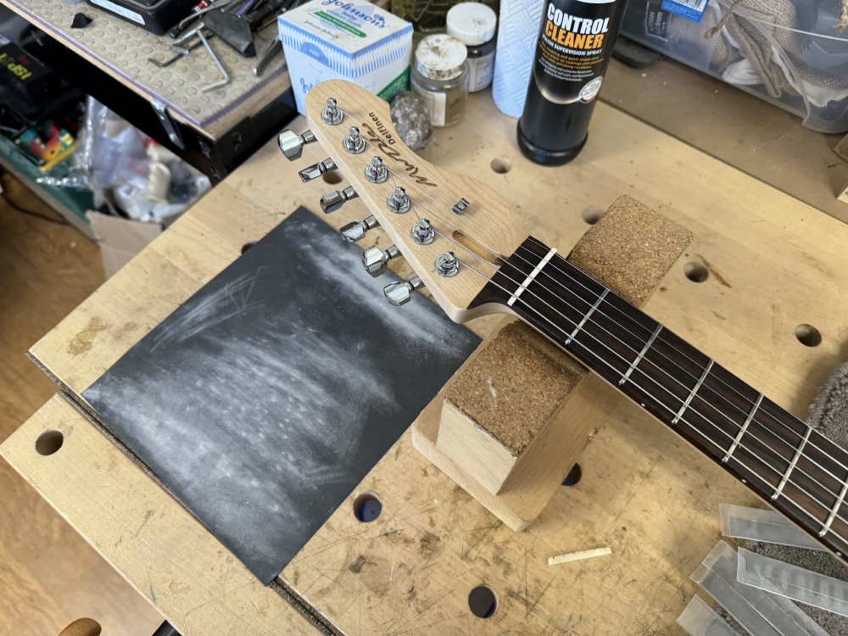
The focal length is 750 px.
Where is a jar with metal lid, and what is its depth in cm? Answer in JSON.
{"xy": [441, 78], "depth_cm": 67.7}
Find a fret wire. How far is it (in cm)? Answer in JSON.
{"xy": [744, 430], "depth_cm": 47.8}
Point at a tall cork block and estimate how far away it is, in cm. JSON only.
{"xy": [542, 382], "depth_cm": 48.0}
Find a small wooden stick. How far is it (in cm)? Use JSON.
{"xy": [578, 555], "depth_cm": 53.8}
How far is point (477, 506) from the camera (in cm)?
55.6
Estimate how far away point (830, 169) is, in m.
0.698
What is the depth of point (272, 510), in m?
0.548
